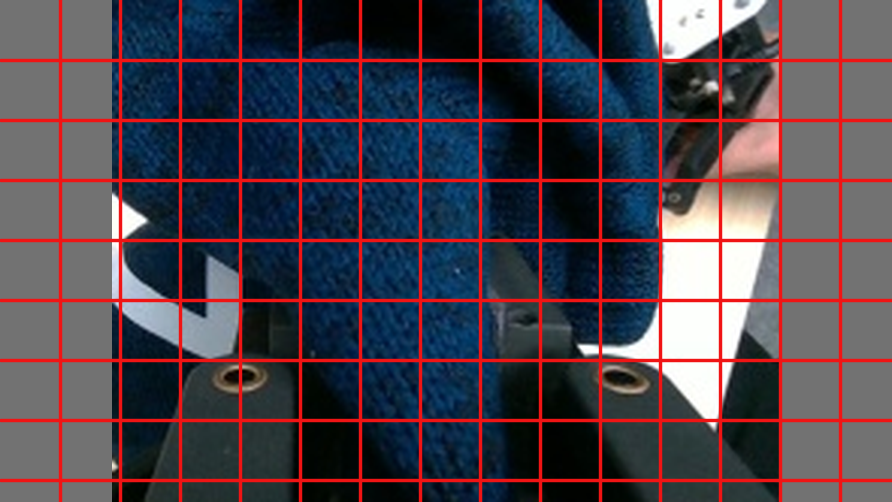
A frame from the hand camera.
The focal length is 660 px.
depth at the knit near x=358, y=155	3.1 inches
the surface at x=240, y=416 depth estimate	2.6 inches
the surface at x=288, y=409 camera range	2.7 inches
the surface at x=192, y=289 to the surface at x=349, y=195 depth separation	1.8 inches
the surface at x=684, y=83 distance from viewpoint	13.9 inches
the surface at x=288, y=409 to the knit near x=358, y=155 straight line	1.2 inches
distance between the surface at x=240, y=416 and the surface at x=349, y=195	1.1 inches
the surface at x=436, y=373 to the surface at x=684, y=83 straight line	12.6 inches
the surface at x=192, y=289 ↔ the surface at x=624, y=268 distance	3.2 inches
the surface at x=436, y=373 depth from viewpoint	2.9 inches
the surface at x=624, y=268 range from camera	4.8 inches
